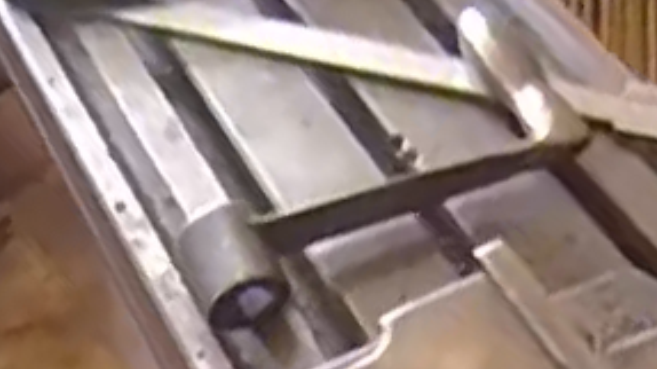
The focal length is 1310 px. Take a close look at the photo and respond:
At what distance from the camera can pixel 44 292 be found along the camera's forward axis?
1592 mm

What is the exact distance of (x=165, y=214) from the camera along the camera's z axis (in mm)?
573

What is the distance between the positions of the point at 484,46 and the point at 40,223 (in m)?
1.11

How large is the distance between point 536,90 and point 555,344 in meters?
0.24

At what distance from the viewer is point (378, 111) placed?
610mm

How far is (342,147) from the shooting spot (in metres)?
0.60

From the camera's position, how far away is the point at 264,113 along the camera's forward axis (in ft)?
2.01

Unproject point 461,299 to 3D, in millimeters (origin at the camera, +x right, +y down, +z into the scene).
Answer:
(36, 32, 362)

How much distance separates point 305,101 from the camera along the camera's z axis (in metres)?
0.61

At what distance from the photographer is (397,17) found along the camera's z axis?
66.1 centimetres

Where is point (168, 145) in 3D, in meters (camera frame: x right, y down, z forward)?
(-0.073, -0.018, 0.593)

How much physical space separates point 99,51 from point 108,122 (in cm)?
4.6

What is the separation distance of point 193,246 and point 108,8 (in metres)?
0.18

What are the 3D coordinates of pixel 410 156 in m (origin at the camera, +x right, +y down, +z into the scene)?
(0.037, -0.012, 0.596)

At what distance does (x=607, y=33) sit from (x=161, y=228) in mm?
1158

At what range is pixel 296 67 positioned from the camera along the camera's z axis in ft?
2.04

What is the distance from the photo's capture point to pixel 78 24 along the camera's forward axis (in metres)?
0.65

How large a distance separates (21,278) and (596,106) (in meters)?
1.14
